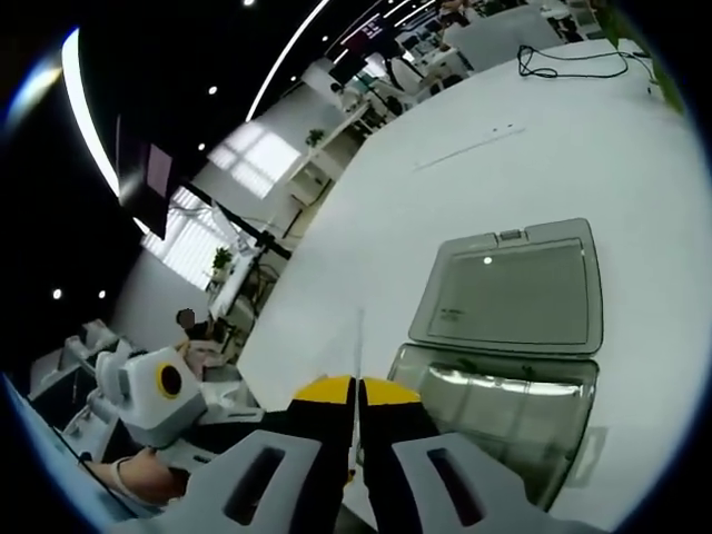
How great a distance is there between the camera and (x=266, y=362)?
48.4 cm

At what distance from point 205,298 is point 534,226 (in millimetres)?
4822

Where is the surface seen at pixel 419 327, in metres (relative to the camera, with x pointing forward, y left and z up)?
(0.200, -0.056, -0.050)

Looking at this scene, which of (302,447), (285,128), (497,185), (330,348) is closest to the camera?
(302,447)

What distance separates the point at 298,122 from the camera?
474.4 centimetres

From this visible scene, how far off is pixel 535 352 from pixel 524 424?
2.37 inches

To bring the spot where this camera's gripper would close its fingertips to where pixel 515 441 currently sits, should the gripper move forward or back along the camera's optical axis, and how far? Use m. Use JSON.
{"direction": "back", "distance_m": 0.018}

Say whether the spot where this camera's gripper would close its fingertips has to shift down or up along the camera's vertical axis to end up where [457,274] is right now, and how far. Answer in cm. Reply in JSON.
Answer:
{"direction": "up", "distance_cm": 5.9}

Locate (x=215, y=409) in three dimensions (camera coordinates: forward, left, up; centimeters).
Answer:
(15.4, 12.5, -12.2)

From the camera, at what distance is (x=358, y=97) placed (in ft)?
10.108

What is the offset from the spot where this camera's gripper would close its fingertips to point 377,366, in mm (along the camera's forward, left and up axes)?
(131, -20, -48)

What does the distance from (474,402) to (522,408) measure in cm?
4.3

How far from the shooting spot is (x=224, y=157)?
3989 mm

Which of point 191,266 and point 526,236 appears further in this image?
point 191,266

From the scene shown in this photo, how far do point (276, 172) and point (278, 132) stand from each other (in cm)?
107.4

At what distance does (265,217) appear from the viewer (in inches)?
176.27

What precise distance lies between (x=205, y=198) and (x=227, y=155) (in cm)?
446.7

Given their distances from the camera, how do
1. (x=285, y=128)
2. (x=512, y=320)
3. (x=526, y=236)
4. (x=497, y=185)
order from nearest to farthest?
1. (x=512, y=320)
2. (x=526, y=236)
3. (x=497, y=185)
4. (x=285, y=128)

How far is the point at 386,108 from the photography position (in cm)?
310.7

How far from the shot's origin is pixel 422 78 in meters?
1.390

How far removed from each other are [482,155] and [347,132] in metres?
3.895

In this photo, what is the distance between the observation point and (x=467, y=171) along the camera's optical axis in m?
0.327

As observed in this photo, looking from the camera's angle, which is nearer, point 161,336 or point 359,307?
point 359,307

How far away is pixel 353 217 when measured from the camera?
22.44 inches

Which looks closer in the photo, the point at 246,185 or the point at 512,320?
the point at 512,320

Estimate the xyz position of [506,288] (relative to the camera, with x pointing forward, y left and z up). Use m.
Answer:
(0.166, -0.124, -0.014)

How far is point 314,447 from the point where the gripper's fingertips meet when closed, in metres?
0.074
